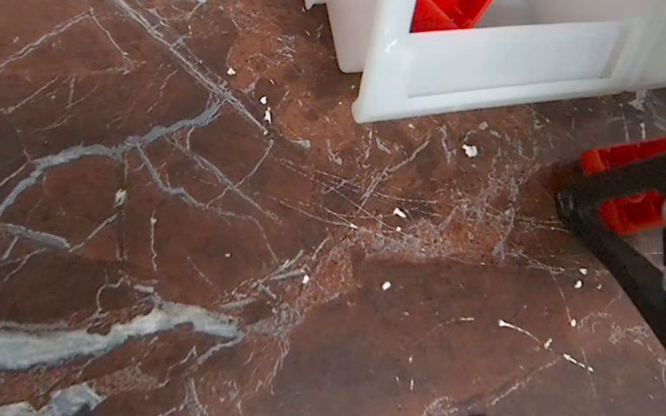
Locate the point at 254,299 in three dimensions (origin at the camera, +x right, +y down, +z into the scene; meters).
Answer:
(-0.027, 0.027, 0.200)

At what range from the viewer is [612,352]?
0.252 metres

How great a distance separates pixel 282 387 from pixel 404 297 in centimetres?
5.4

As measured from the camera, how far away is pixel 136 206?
0.622 feet

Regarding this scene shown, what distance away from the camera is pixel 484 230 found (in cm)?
23.9

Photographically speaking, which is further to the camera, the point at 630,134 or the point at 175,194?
the point at 630,134

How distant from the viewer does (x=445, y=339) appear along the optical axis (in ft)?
0.739

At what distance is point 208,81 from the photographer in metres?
0.205

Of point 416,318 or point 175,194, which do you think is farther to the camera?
point 416,318

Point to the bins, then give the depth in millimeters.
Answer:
(508, 50), 203 millimeters

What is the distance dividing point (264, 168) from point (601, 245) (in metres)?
0.130

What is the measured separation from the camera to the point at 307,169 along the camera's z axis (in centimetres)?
21.5

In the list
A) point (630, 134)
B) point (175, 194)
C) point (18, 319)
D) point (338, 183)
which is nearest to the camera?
point (18, 319)

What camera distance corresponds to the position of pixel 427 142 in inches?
9.28

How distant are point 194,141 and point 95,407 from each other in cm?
8.3

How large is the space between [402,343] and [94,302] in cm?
10.6

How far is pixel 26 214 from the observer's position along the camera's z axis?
0.578ft

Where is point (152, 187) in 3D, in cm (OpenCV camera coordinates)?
(-6.1, -0.7, 19.2)
